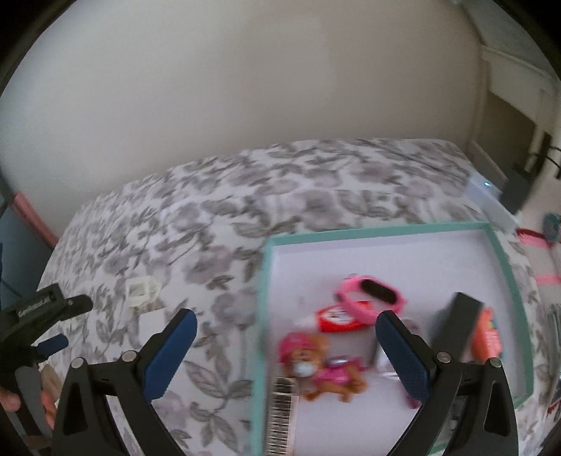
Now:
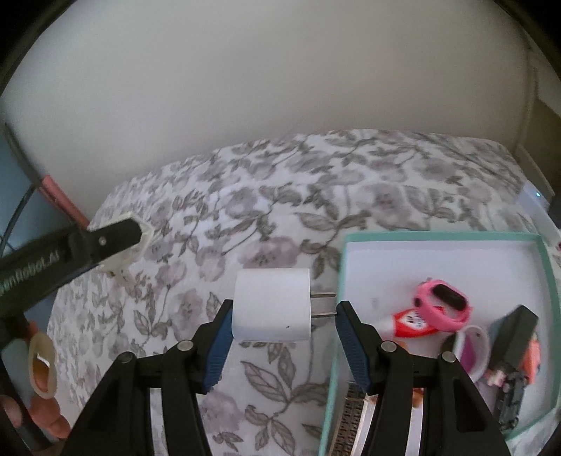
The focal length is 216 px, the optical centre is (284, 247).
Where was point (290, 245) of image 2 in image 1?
[225, 253]
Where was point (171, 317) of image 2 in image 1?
[126, 325]
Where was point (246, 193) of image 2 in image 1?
[191, 207]
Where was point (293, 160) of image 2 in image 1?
[236, 174]
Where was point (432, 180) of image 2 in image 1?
[368, 182]
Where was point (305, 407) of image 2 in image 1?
[241, 403]
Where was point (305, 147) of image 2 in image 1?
[248, 161]
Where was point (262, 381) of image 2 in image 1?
[202, 378]
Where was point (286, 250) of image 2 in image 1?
[222, 257]
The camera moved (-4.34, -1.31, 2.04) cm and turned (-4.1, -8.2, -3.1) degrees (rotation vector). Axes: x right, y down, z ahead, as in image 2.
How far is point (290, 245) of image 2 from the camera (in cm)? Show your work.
Same point in image 1: (225, 253)
Lens distortion: small
Without the rotation = (225, 253) rotated by (4.1, 8.2, 3.1) degrees = (257, 235)
Shift in x = 257 - 290 = -33 px
Pixels from centre = 257 - 284 = -27 px
Depth = (focal length · move right - pixels from centre · move ahead) / shift = (216 · (-4.34) - (-27) · 2.04) / (-33) = (-937.44 - (-55.08)) / (-33) = -882.36 / (-33) = 26.7 cm
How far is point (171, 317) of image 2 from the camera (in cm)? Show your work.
Same point in image 1: (126, 325)
Lens distortion: too large to triangulate
Depth by eye ≈ 25.2 cm
